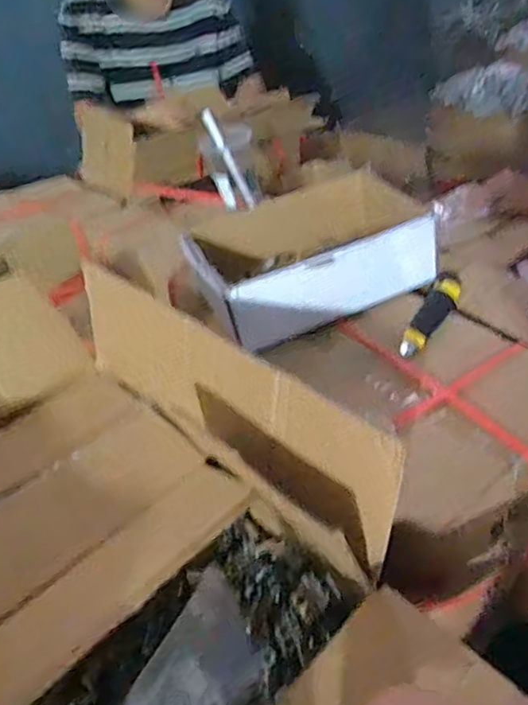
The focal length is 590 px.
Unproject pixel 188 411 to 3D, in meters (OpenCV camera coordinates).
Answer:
(-0.079, 0.067, 0.661)

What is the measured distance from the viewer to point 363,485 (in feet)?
1.586

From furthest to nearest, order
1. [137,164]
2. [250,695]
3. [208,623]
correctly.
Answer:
[137,164] → [208,623] → [250,695]

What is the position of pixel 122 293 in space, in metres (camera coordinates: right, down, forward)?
(-0.154, -0.065, 0.691)

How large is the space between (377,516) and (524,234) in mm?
684

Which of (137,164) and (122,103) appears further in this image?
(122,103)

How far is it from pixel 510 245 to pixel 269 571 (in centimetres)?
68.8

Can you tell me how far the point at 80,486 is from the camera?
62.7 centimetres

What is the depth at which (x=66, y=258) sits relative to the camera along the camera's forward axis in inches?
48.62

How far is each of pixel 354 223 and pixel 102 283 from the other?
0.429 meters

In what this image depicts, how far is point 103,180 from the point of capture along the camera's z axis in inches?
56.24

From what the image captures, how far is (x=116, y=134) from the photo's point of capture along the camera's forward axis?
1405 millimetres

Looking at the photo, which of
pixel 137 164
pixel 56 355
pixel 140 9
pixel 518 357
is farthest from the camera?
pixel 140 9

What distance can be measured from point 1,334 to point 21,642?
379 millimetres

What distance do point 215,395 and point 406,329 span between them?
27.7cm

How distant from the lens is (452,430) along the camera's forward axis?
0.614 m

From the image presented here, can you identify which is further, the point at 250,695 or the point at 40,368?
the point at 40,368

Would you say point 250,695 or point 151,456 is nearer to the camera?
point 250,695

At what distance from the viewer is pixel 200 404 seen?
2.079ft

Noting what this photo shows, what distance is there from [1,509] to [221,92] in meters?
1.493

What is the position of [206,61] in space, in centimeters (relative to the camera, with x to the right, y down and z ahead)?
(-15.2, -82.4, 175.1)

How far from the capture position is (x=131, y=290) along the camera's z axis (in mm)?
682

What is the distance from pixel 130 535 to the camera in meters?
0.624
